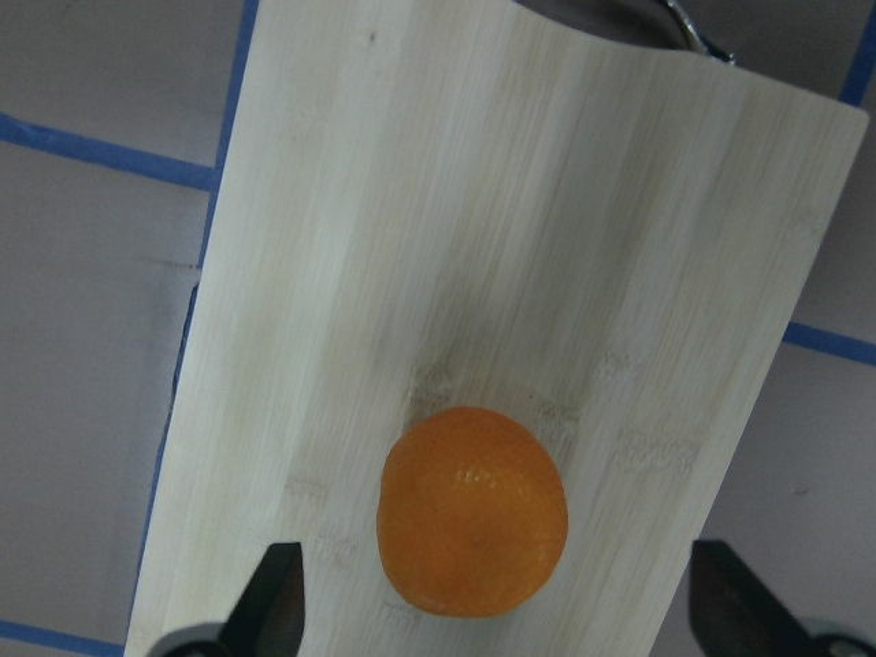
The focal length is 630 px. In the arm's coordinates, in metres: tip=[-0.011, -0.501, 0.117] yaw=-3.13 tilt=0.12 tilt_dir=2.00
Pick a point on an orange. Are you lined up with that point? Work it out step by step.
Orange: at (472, 516)
Going straight down, the gripper lands at: (471, 467)
Gap right in the image ≈ -0.001 m
Gap up in the image ≈ -0.014 m
Image right, in the arm's axes = (cos(yaw), sin(yaw)) = (cos(-3.13), sin(-3.13)) = (-1.000, -0.012)
Image up, in the arm's axes = (-sin(yaw), cos(yaw)) = (0.012, -1.000)
Move = gap right · image right + gap up · image up = -0.001 · (-1.000, -0.012) + (-0.014) · (0.012, -1.000) = (0.001, 0.014) m
Target = tip + move = (-0.011, -0.501) + (0.001, 0.014) = (-0.010, -0.487) m
Length of the move = √(0.001² + 0.014²) = 0.014 m
Lined up (within 0.02 m)? 0.014 < 0.02, so yes
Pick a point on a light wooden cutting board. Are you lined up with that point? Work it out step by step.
Light wooden cutting board: at (507, 211)
Going straight down, the gripper lands at: (471, 467)
Gap right in the image ≈ 0.021 m
Gap up in the image ≈ 0.082 m
Image right, in the arm's axes = (cos(yaw), sin(yaw)) = (cos(-3.13), sin(-3.13)) = (-1.000, -0.012)
Image up, in the arm's axes = (-sin(yaw), cos(yaw)) = (0.012, -1.000)
Move = gap right · image right + gap up · image up = 0.021 · (-1.000, -0.012) + 0.082 · (0.012, -1.000) = (-0.020, -0.082) m
Target = tip + move = (-0.011, -0.501) + (-0.020, -0.082) = (-0.031, -0.583) m
Length of the move = √((-0.020)² + (-0.082)²) = 0.084 m
Lined up (within 0.02 m)? 0.084 ≥ 0.02, so no
